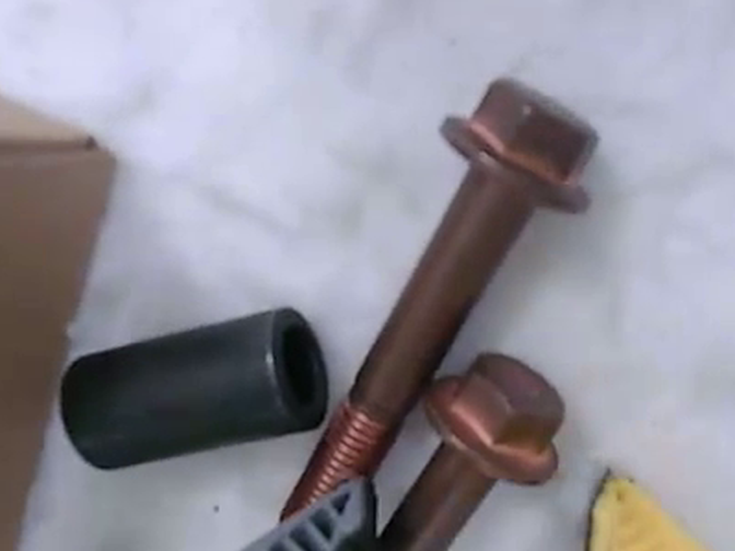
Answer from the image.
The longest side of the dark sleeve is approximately 4.1 centimeters.
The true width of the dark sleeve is 1.9 centimeters.
